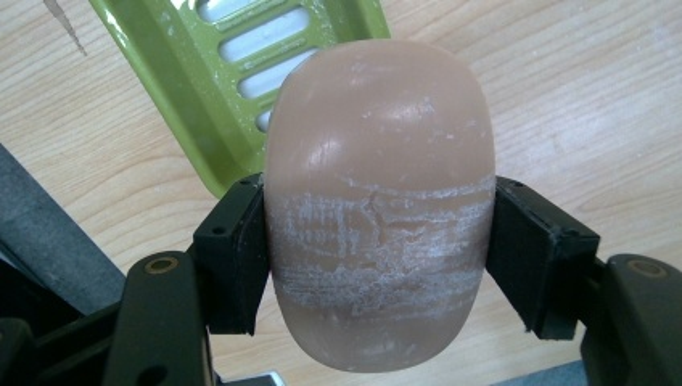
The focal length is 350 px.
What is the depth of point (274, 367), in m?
0.254
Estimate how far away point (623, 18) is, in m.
0.151
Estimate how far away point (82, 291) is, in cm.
108.5
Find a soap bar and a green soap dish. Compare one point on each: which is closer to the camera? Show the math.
Soap bar: pixel (380, 156), depth: about 6.3 cm
Green soap dish: pixel (214, 52), depth: about 15.0 cm
Comparison: 6.3 < 15.0
Answer: soap bar
